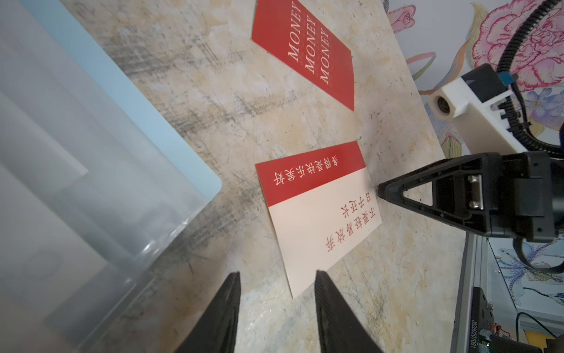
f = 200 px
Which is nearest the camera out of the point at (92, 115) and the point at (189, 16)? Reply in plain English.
It looks like the point at (92, 115) is nearer.
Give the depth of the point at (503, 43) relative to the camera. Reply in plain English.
I'd estimate 36.8 cm.
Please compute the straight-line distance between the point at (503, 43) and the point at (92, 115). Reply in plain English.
Close to 61.1 cm.
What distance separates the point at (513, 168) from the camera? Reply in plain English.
It's roughly 16.0 cm from the lens.
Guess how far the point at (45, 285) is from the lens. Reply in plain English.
It's roughly 6.4 cm from the lens.
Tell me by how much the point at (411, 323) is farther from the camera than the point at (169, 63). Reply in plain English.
The point at (411, 323) is farther by 9.7 cm.
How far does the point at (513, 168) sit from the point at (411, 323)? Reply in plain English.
About 17.6 cm.
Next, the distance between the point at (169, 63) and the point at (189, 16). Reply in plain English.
Close to 4.1 cm.
